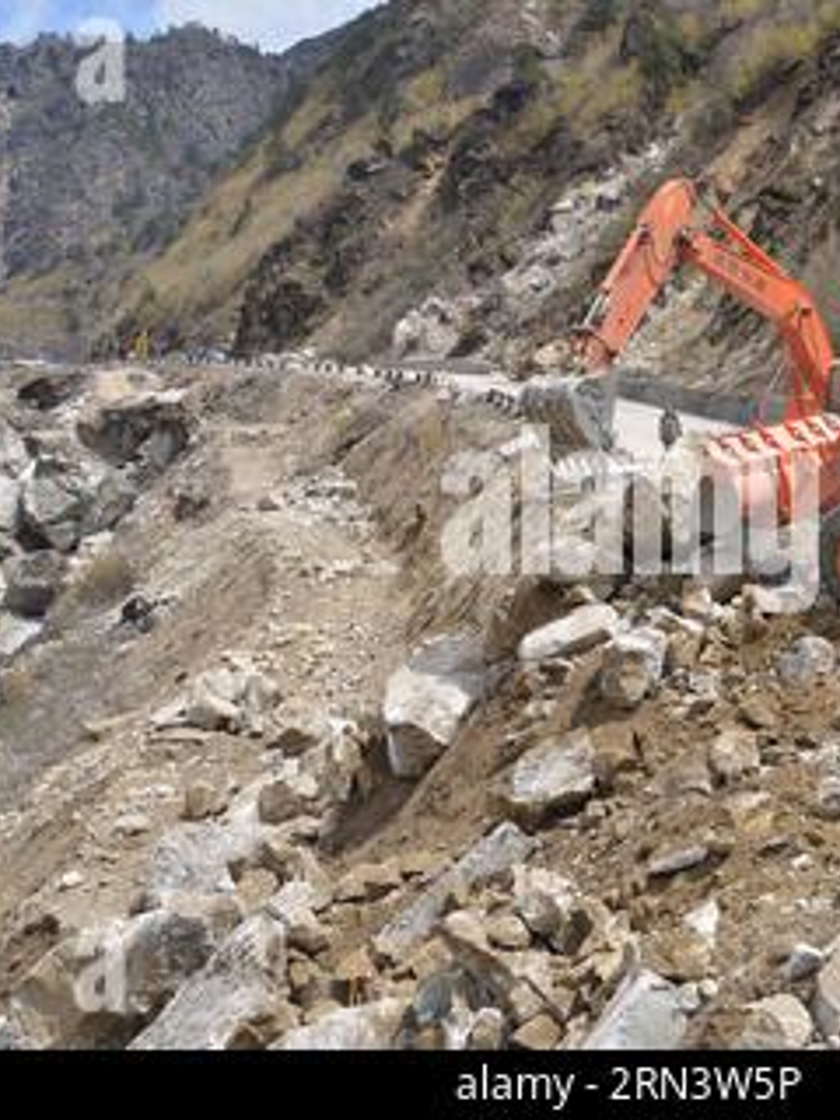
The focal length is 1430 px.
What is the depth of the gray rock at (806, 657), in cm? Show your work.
Opposite edges: (778, 660), (835, 660)
True size ≈ 34.5 cm
Size in the image = 835 - 778 = 57 px
Distance from the camera = focal length · true size / size in the image = 1430 · 34.5 / 57 = 865.5 cm
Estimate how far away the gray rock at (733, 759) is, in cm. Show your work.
Opposite edges: (733, 728), (733, 782)
True size ≈ 29.0 cm
Size in the image = 782 - 728 = 54 px
Distance from the camera = focal length · true size / size in the image = 1430 · 29.0 / 54 = 768.0 cm
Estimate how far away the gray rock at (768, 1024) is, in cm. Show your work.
Opposite edges: (734, 1041), (812, 1041)
True size ≈ 28.9 cm
Size in the image = 812 - 734 = 78 px
Distance from the camera = focal length · true size / size in the image = 1430 · 28.9 / 78 = 529.8 cm
